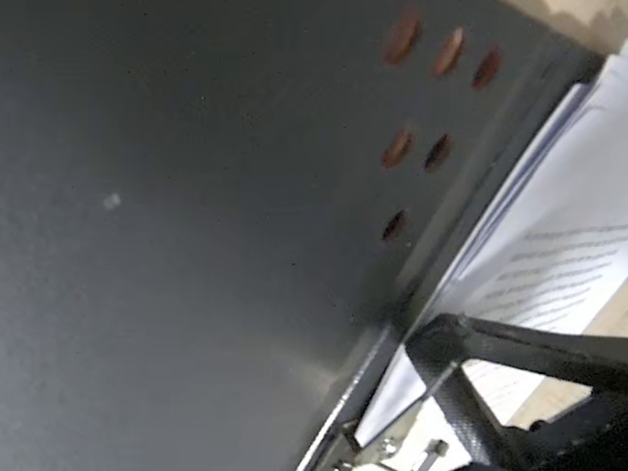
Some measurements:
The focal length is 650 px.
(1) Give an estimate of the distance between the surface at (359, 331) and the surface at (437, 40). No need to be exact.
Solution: 3 in
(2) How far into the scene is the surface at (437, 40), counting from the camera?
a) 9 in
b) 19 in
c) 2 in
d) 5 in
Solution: d)
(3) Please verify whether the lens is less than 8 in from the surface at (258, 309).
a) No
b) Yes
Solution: b)
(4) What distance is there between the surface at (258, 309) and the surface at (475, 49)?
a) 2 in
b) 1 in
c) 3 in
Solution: a)
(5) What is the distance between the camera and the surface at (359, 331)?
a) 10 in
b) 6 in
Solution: b)
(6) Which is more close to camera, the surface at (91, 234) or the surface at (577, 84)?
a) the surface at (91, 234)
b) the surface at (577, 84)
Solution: a)
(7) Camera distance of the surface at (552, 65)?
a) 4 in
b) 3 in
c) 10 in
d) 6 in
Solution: d)
